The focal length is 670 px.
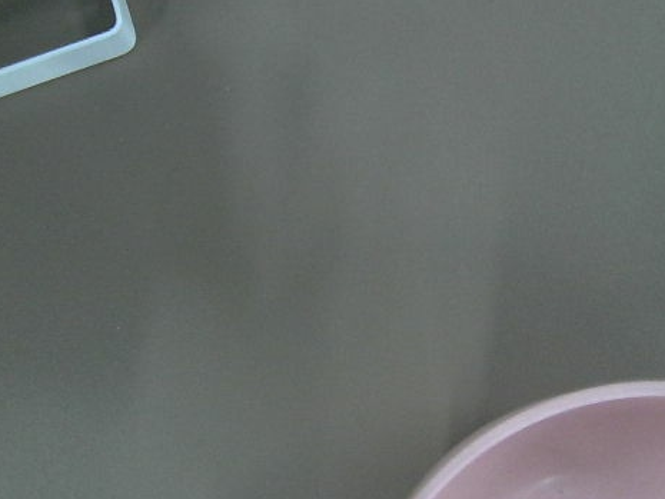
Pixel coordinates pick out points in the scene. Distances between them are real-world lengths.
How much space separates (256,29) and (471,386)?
0.420 ft

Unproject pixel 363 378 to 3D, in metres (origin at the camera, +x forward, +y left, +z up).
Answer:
(0.200, -0.010, -0.039)

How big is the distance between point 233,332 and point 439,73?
3.99 inches

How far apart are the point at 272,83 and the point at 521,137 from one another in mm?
78

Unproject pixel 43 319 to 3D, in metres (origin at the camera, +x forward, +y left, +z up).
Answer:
(0.203, 0.089, -0.022)

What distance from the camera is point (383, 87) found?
0.21 meters

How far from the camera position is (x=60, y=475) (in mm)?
198

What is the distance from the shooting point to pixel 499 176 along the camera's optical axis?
20.5 cm

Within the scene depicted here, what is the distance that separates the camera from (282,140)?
207 millimetres

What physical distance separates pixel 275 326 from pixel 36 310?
7.4cm

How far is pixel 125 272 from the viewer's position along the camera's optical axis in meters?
0.20

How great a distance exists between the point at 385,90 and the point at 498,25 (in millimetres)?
40

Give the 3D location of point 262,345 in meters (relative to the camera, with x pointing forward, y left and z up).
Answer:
(0.201, 0.021, -0.029)

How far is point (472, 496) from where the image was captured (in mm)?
190

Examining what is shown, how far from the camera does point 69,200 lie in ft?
0.68

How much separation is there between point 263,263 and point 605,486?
0.393 feet

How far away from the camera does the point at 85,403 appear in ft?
0.66

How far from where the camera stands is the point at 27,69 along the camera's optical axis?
20.4 cm
